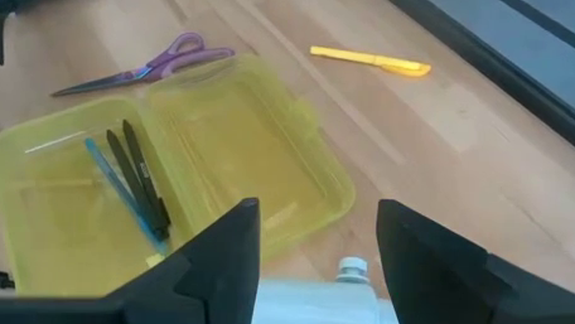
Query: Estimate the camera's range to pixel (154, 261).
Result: 36.1 cm
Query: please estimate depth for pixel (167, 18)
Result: 52.3 cm
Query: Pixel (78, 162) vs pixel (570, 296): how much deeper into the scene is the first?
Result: 35.0 cm
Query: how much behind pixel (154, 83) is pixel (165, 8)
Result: 7.3 cm
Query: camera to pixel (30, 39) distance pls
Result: 50.5 cm
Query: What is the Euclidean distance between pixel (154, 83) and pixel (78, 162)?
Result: 11.8 cm
